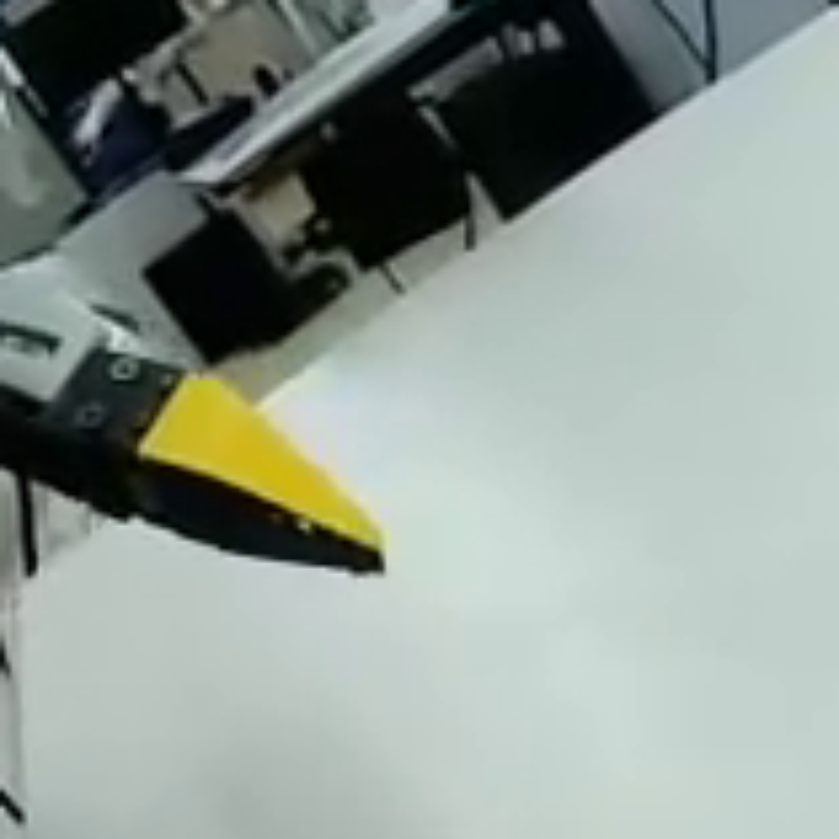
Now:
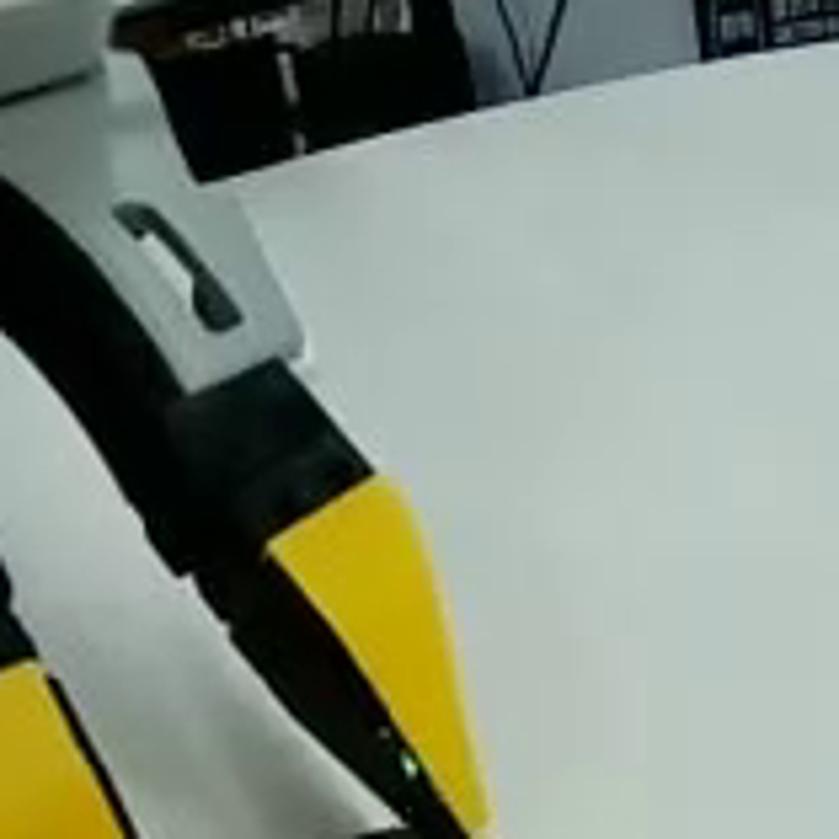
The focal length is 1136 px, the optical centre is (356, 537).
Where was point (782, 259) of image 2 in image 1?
out of view
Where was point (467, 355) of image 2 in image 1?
[784, 352]
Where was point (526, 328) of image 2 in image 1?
[827, 309]
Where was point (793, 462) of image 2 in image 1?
out of view
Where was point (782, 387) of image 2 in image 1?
out of view
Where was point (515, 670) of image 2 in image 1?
out of view
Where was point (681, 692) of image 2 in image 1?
out of view
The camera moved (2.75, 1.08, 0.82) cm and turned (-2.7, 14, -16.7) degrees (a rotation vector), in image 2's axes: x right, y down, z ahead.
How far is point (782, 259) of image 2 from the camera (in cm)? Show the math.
Match in image 1: out of view, so can't triangulate
Estimated depth ≈ 35.2 cm
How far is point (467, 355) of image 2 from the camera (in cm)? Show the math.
Match in image 1: (784, 352)
Lens distortion: too large to triangulate
Estimated depth ≈ 32.9 cm
